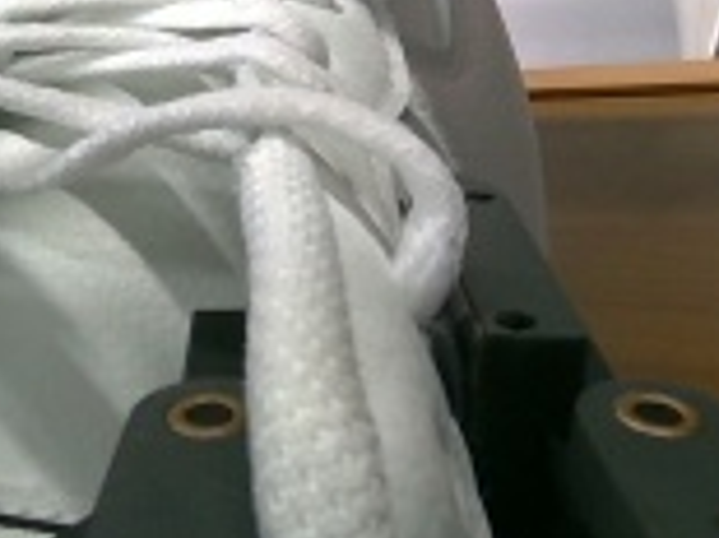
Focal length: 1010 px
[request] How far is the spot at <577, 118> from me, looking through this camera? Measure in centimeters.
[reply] 36.4
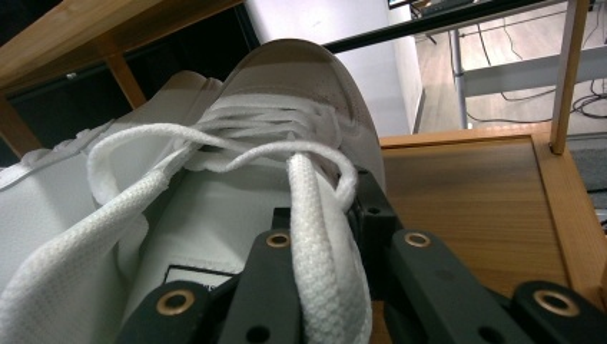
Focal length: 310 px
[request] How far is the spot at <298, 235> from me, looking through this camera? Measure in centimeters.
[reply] 7.1
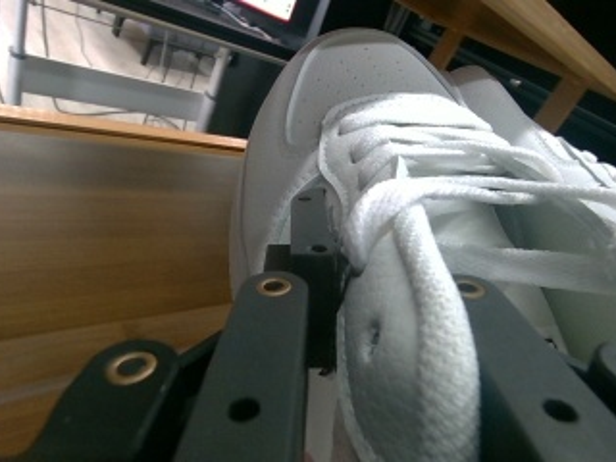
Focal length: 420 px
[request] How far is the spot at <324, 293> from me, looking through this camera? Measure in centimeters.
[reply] 8.5
